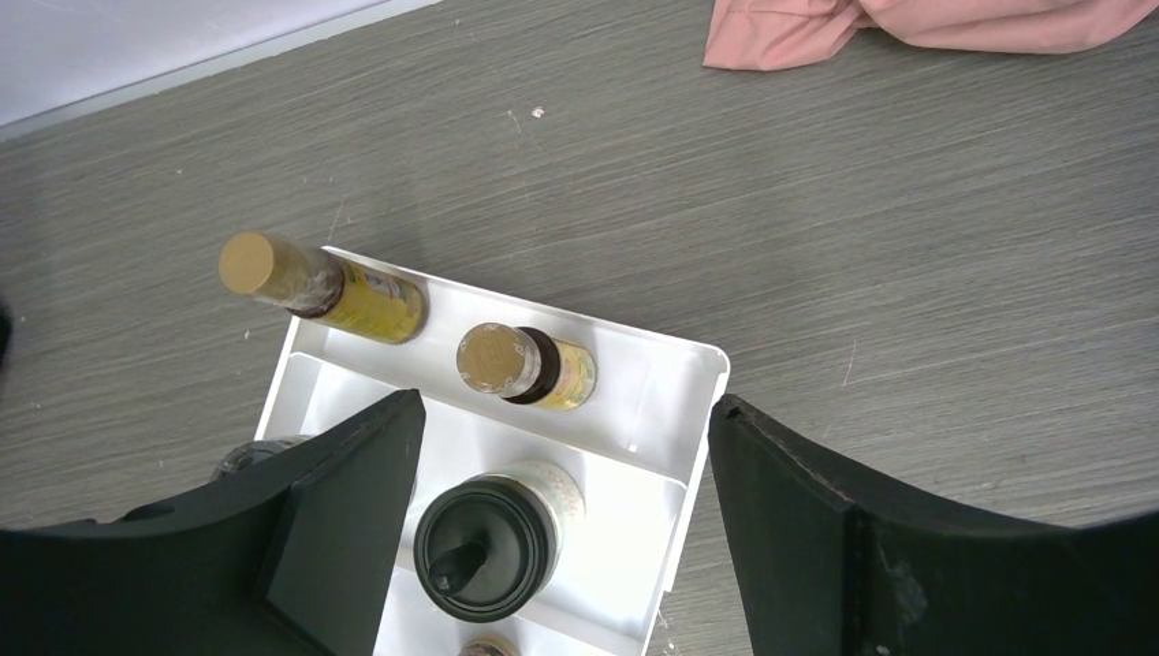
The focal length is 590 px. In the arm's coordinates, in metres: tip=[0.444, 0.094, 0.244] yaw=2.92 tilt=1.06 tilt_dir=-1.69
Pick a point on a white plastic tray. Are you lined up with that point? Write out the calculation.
White plastic tray: at (625, 443)
Where the gripper would land if it went straight down: (636, 427)
Offset right in the image: about -0.007 m
Offset up in the image: about -0.010 m
Image right, in the arm's axes = (cos(yaw), sin(yaw)) = (cos(2.92), sin(2.92)) = (-0.976, 0.220)
Image up, in the arm's axes = (-sin(yaw), cos(yaw)) = (-0.220, -0.976)
Move = offset right * image right + offset up * image up = -0.007 * (-0.976, 0.220) + (-0.010) * (-0.220, -0.976) = (0.009, 0.008) m
Target = tip + move = (0.444, 0.094) + (0.009, 0.008) = (0.453, 0.102) m
Length of the move = sqrt(0.009^2 + 0.008^2) = 0.012 m
Lined up (within 0.02 m)? 0.012 < 0.02, so yes
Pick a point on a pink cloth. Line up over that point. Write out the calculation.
Pink cloth: at (770, 34)
Where the gripper would land if it went straight down: (636, 427)
Offset right in the image: about 0.092 m
Offset up in the image: about 0.239 m
Image right, in the arm's axes = (cos(yaw), sin(yaw)) = (cos(2.92), sin(2.92)) = (-0.976, 0.220)
Image up, in the arm's axes = (-sin(yaw), cos(yaw)) = (-0.220, -0.976)
Move = offset right * image right + offset up * image up = 0.092 * (-0.976, 0.220) + 0.239 * (-0.220, -0.976) = (-0.142, -0.213) m
Target = tip + move = (0.444, 0.094) + (-0.142, -0.213) = (0.302, -0.119) m
Length of the move = sqrt((-0.142)^2 + (-0.213)^2) = 0.256 m
Already lined up (within 0.02 m)? 0.256 >= 0.02, so no
